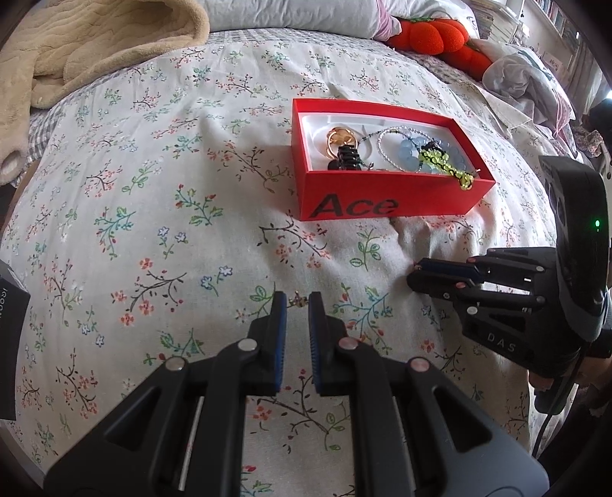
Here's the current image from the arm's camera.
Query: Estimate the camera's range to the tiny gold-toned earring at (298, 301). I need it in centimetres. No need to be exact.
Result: 15 cm
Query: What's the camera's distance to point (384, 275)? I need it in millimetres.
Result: 166 mm
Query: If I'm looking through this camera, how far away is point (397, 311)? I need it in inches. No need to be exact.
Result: 6 in
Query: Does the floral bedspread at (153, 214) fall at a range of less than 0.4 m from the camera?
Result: yes
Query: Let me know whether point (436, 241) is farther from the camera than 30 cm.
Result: no
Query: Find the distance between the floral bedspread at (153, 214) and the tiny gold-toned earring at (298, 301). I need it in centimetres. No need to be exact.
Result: 14 cm
